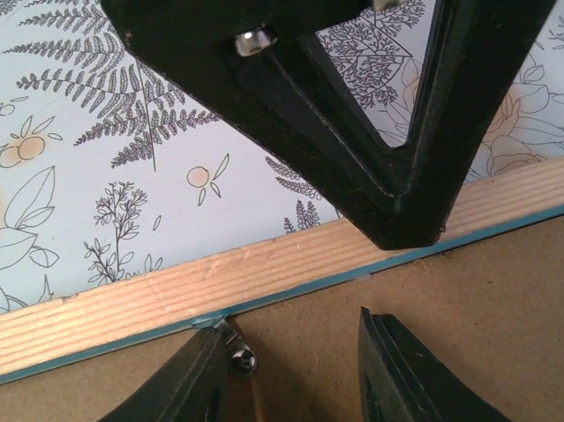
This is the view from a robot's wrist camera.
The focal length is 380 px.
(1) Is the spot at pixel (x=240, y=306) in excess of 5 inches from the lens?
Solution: No.
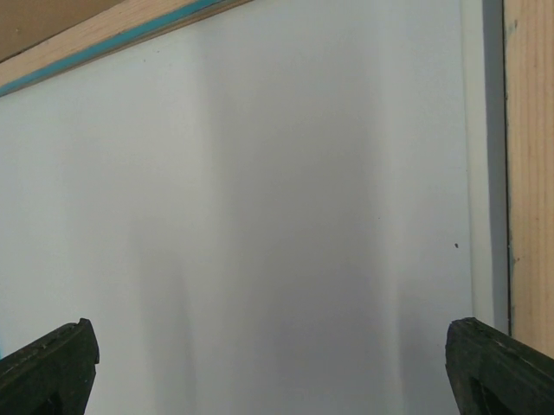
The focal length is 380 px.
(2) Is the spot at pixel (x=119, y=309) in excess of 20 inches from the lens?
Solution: No.
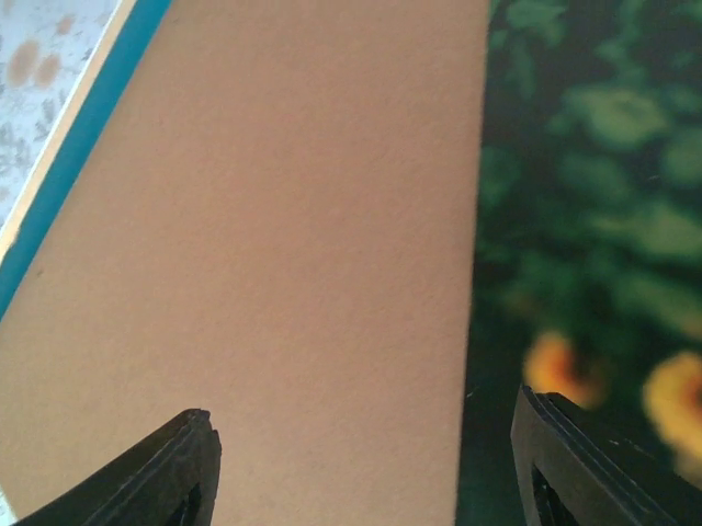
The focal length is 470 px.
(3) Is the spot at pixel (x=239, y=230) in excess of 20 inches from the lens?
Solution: No.
